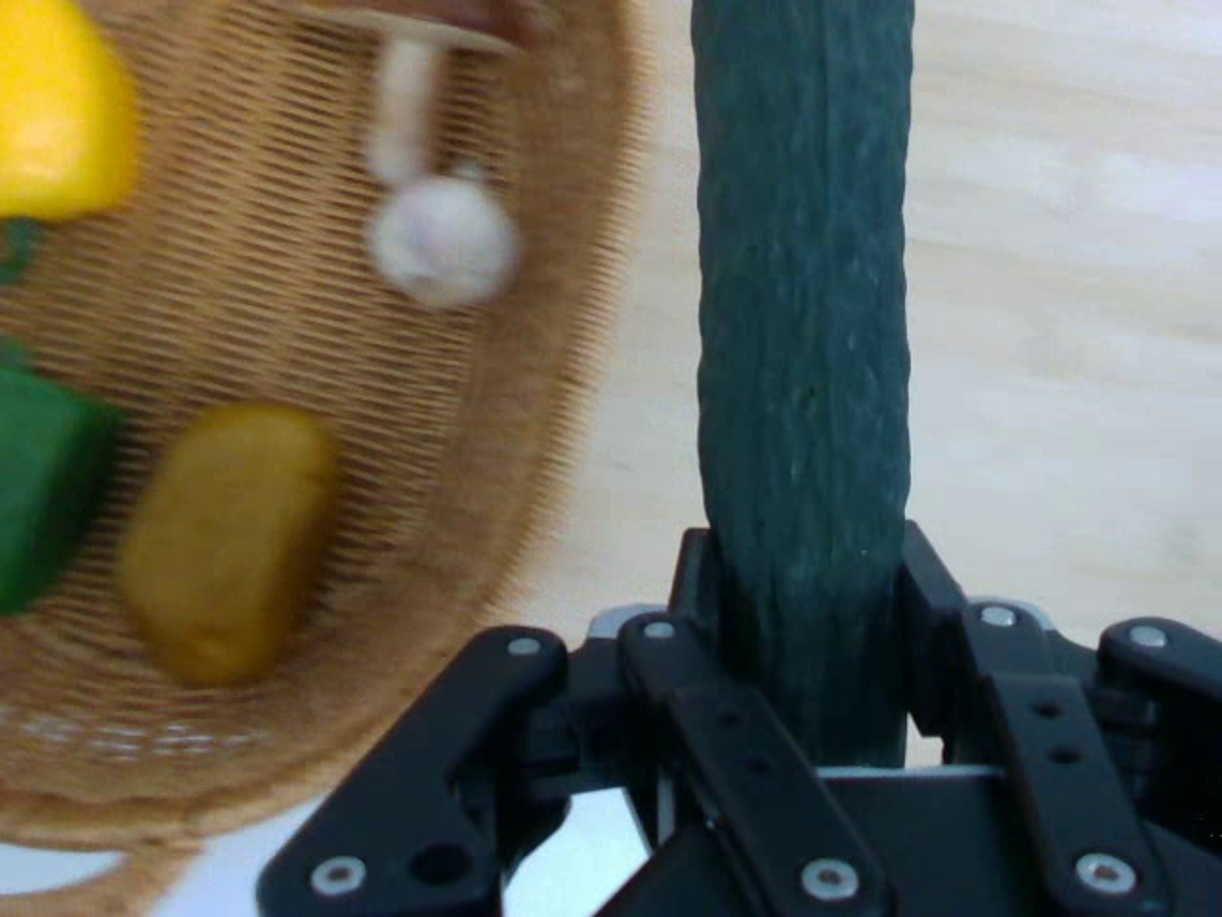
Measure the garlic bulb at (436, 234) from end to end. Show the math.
True size ~ 4.9 cm
Opposite edges: (402, 189), (485, 299)
Size in the image = sqrt((485 - 402)**2 + (299 - 189)**2) = 138 px
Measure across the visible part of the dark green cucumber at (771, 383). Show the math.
True size ~ 3.1 cm
Opposite edges: (699, 383), (907, 383)
Size in the image = 907 - 699 = 208 px
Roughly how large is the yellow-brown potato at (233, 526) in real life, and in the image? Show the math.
True size ~ 9.2 cm
Opposite edges: (167, 669), (289, 407)
Size in the image = sqrt((289 - 167)**2 + (669 - 407)**2) = 289 px
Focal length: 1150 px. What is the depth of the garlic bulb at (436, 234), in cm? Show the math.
Depth = focal length * true size / size in the image = 1150 * 4.9 / 138 = 40.8 cm
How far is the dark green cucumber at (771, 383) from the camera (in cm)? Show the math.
Depth = focal length * true size / size in the image = 1150 * 3.1 / 208 = 17.1 cm
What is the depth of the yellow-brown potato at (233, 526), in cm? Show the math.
Depth = focal length * true size / size in the image = 1150 * 9.2 / 289 = 36.6 cm
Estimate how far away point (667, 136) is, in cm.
45.8
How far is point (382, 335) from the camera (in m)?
0.429
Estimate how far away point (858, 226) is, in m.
0.167
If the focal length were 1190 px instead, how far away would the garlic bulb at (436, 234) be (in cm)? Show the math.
Depth = focal length * true size / size in the image = 1190 * 4.9 / 138 = 42.3 cm
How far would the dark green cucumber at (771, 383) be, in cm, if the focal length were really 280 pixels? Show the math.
Depth = focal length * true size / size in the image = 280 * 3.1 / 208 = 4.2 cm
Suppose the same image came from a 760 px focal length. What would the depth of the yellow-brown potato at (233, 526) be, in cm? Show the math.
Depth = focal length * true size / size in the image = 760 * 9.2 / 289 = 24.2 cm
